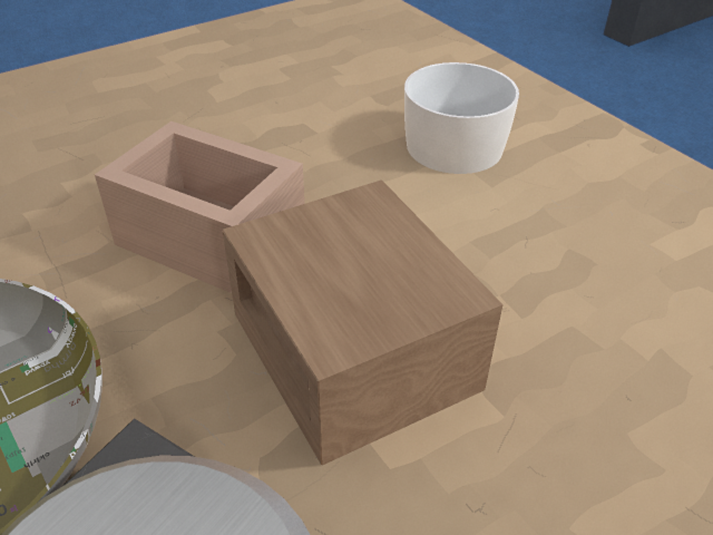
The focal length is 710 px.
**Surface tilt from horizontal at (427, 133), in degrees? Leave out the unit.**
86

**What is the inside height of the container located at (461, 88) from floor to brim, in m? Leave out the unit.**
0.035

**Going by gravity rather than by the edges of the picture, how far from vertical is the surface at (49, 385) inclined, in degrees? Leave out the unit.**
90

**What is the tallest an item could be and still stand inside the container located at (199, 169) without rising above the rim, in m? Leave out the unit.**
0.036

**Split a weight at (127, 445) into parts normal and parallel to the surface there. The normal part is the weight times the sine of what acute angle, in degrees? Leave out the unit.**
90

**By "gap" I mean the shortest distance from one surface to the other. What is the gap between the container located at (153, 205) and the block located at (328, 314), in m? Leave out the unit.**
0.008

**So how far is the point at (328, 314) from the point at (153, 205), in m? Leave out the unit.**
0.121

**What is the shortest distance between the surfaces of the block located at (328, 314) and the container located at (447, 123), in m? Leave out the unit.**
0.089

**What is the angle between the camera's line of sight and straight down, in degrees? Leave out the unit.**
48

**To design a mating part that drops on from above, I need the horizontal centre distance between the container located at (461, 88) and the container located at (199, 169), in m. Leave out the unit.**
0.168

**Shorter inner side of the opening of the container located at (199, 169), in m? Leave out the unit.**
0.040

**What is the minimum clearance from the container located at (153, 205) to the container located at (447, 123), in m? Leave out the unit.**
0.091

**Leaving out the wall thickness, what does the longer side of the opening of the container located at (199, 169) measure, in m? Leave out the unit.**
0.065

